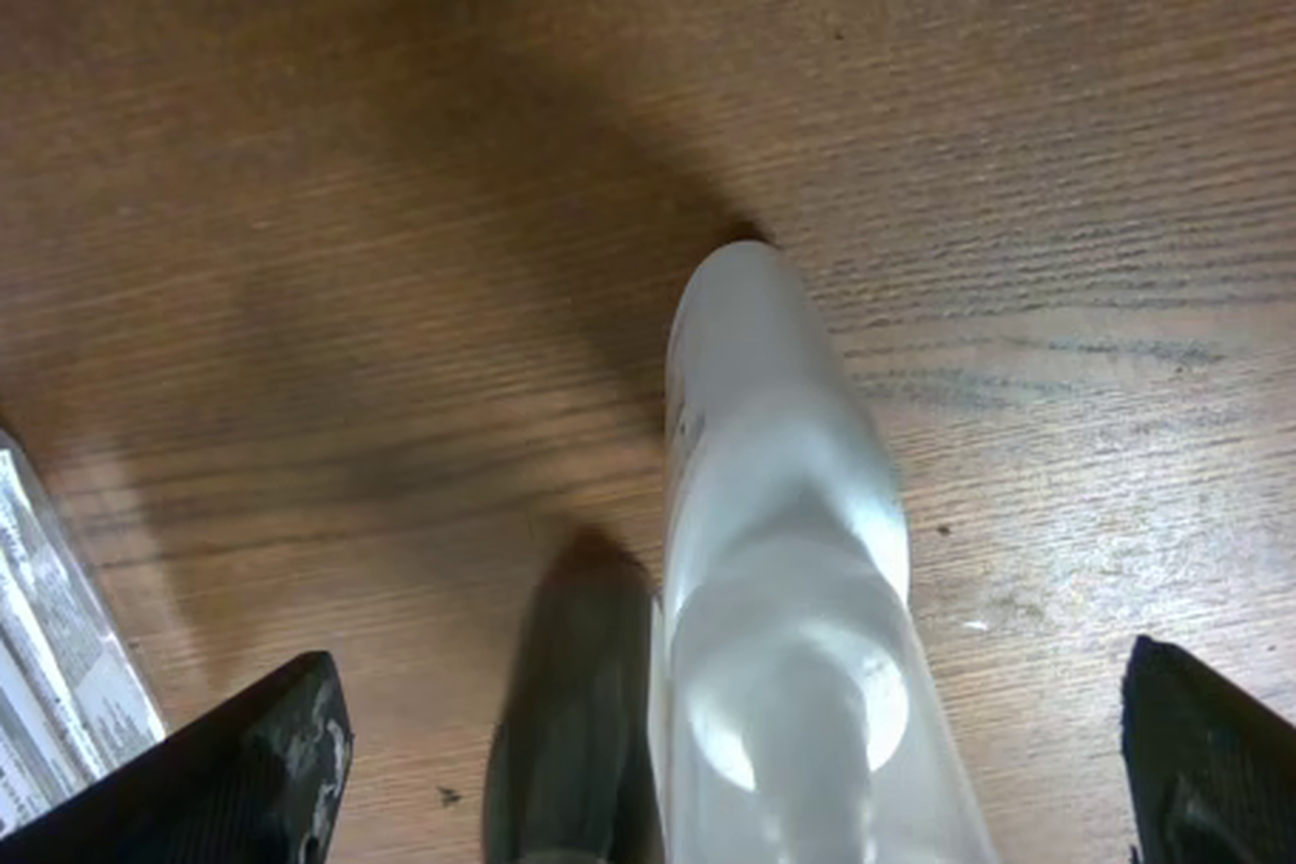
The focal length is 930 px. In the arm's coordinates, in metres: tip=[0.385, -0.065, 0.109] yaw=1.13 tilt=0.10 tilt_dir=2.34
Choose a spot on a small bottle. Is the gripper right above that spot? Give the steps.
Small bottle: at (760, 680)
Spot straight below the gripper: (696, 681)
Gap right in the picture ≈ 0.006 m
Gap up in the picture ≈ 0.001 m
Picture right, in the arm's axes = (cos(yaw), sin(yaw)) = (cos(1.13), sin(1.13)) = (0.427, 0.904)
Picture up, in the arm's axes = (-sin(yaw), cos(yaw)) = (-0.904, 0.427)
Move = gap right × picture right + gap up × picture up = 0.006 × (0.427, 0.904) + 0.001 × (-0.904, 0.427) = (0.002, 0.006) m
New position = tip + move = (0.385, -0.065) + (0.002, 0.006) = (0.387, -0.059) m
Length of the move = √(0.002² + 0.006²) = 0.006 m
Lined up (within 0.02 m)? 0.006 < 0.02, so yes
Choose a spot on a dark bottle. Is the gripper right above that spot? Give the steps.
Dark bottle: at (572, 828)
Spot straight below the gripper: (696, 681)
Gap right in the picture ≈ -0.020 m
Gap up in the picture ≈ -0.063 m
Picture right, in the arm's axes = (cos(yaw), sin(yaw)) = (cos(1.13), sin(1.13)) = (0.427, 0.904)
Picture up, in the arm's axes = (-sin(yaw), cos(yaw)) = (-0.904, 0.427)
Move = gap right × picture right + gap up × picture up = -0.020 × (0.427, 0.904) + (-0.063) × (-0.904, 0.427) = (0.048, -0.045) m
New position = tip + move = (0.385, -0.065) + (0.048, -0.045) = (0.433, -0.110) m
Length of the move = √(0.048² + (-0.045)²) = 0.066 m
Lined up (within 0.02 m)? 0.066 ≥ 0.02, so no
